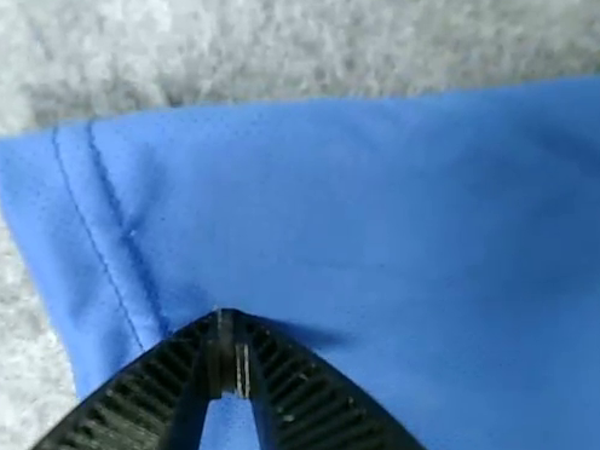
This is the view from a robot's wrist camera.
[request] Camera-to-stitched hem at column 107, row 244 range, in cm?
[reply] 11.2
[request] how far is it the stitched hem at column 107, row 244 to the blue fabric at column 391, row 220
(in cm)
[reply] 6.0
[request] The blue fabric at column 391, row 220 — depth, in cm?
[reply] 12.0
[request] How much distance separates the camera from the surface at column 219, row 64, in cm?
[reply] 10.5
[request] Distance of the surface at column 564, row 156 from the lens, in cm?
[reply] 11.3
